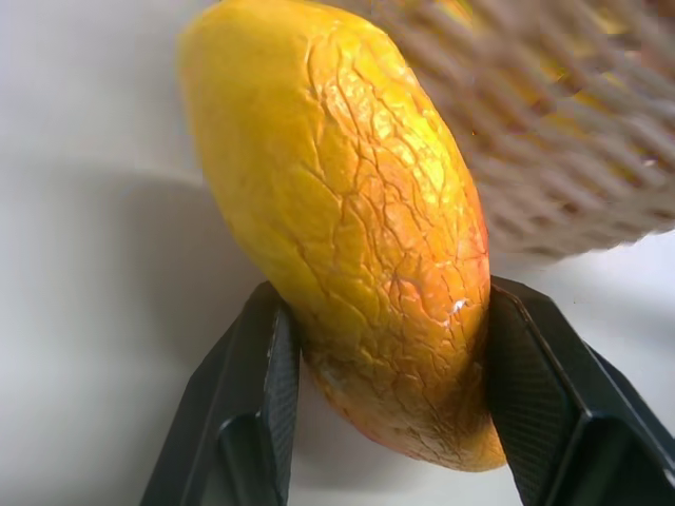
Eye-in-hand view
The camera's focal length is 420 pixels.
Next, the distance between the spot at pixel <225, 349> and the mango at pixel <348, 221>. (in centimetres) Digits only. 2.8
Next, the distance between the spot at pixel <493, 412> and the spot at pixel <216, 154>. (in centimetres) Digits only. 6.9
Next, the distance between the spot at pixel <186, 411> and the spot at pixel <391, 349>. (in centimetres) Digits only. 3.3
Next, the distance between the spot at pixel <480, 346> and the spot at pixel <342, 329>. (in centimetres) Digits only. 2.6
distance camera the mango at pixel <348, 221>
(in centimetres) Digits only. 6.3
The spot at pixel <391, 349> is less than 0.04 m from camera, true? No.
